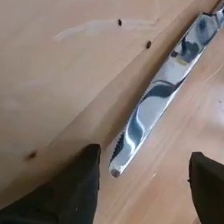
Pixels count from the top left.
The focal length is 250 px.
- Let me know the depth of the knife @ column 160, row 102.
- roughly 12.0cm
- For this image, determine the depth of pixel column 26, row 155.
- roughly 8.8cm
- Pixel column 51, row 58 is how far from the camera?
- roughly 8.5cm
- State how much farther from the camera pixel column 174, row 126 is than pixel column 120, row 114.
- roughly 4.0cm
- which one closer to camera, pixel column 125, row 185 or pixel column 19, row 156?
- pixel column 19, row 156
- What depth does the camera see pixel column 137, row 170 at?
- roughly 13.8cm
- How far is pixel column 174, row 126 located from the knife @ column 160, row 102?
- roughly 4.2cm
